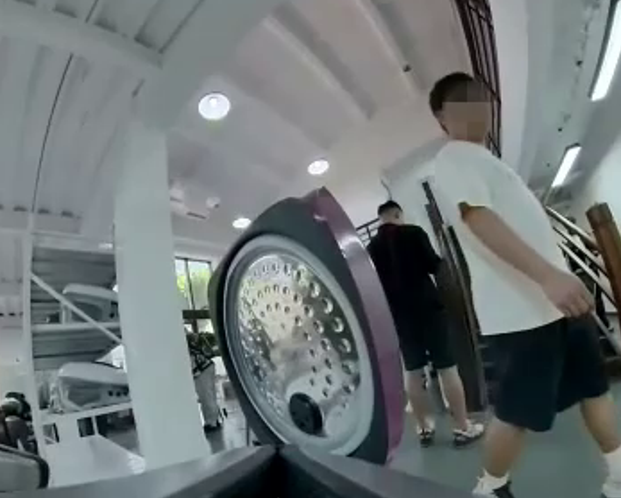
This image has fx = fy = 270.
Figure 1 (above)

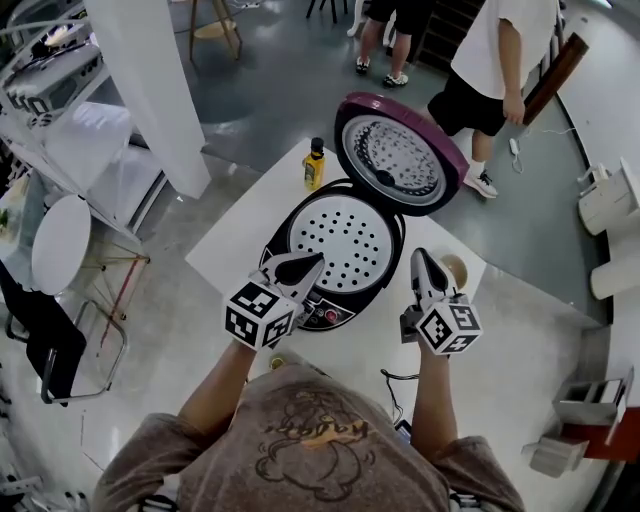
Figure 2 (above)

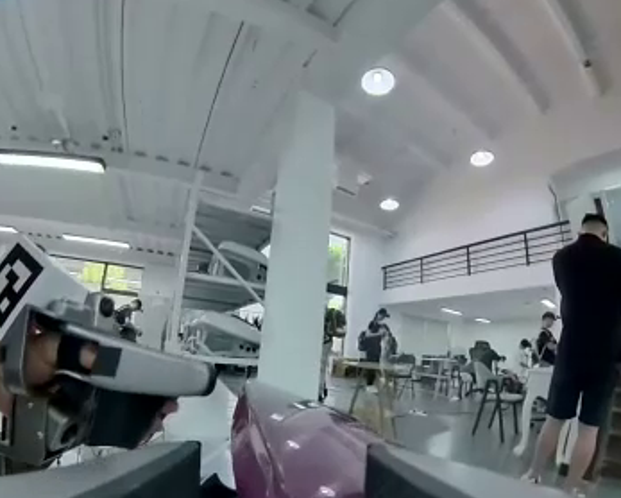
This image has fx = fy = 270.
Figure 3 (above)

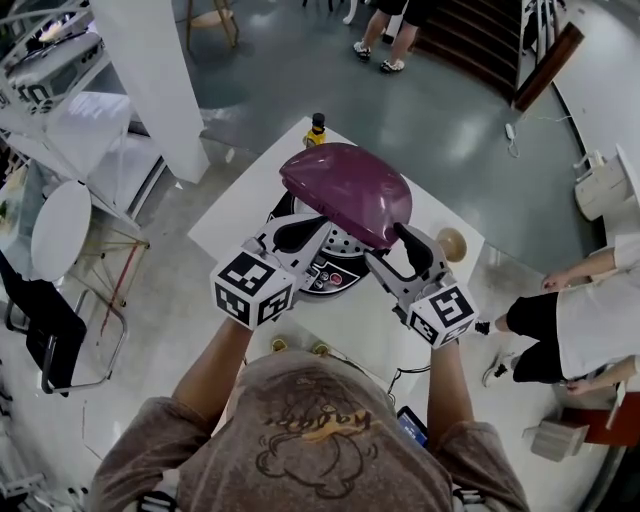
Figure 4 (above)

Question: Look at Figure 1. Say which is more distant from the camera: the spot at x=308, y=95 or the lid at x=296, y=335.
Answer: spot at x=308, y=95

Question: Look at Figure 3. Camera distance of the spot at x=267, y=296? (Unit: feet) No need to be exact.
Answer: 5

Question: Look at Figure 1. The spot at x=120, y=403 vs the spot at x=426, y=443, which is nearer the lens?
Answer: spot at x=120, y=403

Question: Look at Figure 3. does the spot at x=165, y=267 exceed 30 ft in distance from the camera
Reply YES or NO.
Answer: NO

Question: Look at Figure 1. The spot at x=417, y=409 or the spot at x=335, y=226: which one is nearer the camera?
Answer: spot at x=335, y=226

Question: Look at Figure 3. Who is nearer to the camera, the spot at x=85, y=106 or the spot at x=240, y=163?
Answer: spot at x=85, y=106

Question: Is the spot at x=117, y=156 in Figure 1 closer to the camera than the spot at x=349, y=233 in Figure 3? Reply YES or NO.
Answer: YES

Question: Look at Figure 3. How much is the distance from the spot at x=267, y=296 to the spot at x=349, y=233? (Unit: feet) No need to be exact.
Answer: 24

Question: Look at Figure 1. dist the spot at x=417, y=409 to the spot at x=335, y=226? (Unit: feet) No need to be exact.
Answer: 6

